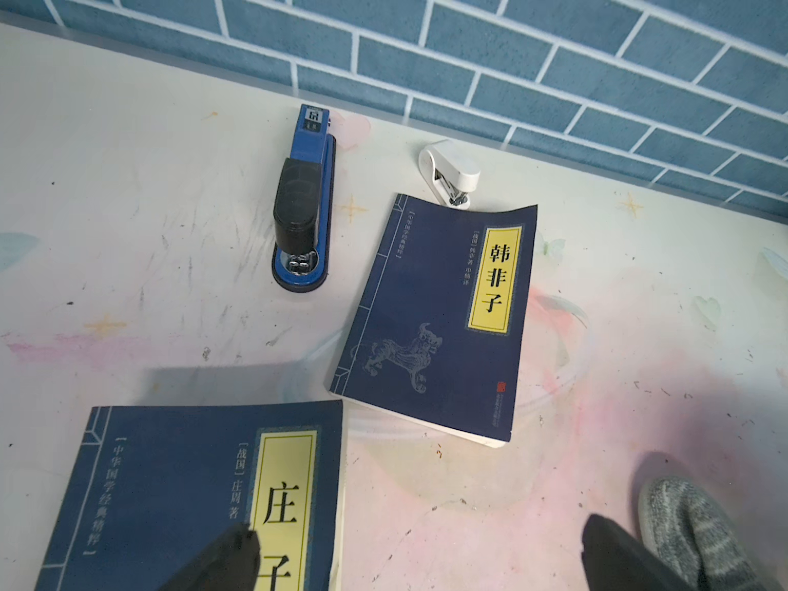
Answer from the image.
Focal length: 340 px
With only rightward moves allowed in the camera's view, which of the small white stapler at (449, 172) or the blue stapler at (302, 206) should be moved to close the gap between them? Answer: the blue stapler
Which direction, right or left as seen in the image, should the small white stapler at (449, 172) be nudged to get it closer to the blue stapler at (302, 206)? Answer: left
